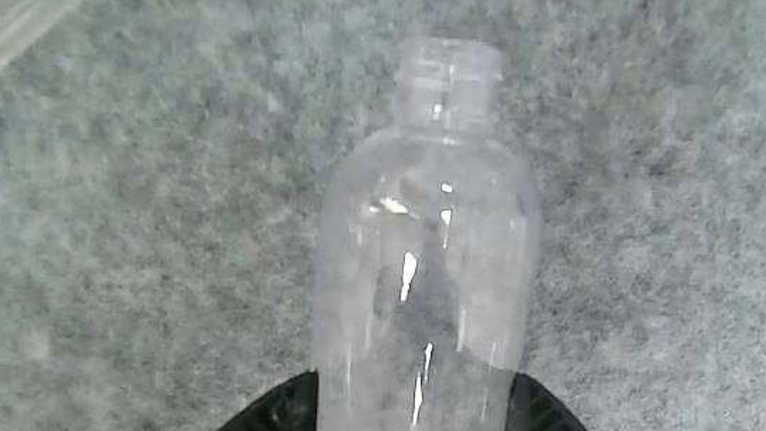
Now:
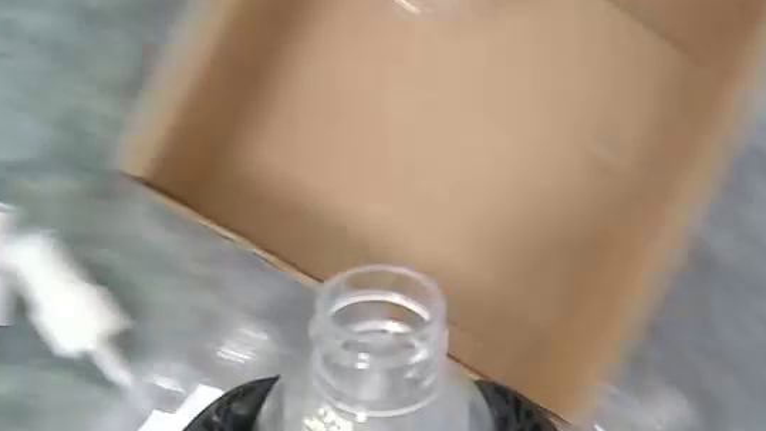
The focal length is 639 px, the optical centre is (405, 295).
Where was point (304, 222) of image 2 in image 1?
out of view
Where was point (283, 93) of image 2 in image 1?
out of view
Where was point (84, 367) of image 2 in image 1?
out of view
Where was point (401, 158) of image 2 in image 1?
out of view
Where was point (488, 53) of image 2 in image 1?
out of view
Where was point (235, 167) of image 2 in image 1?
out of view
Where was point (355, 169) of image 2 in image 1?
out of view
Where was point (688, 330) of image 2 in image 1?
out of view
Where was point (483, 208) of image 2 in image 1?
out of view
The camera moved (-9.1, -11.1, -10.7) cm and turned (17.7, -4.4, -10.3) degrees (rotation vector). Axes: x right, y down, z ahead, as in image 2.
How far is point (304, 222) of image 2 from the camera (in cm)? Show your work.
Match in image 1: out of view, so can't triangulate
Depth ≈ 24.3 cm
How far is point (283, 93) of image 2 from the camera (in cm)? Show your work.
Match in image 1: out of view, so can't triangulate
Depth ≈ 24.5 cm
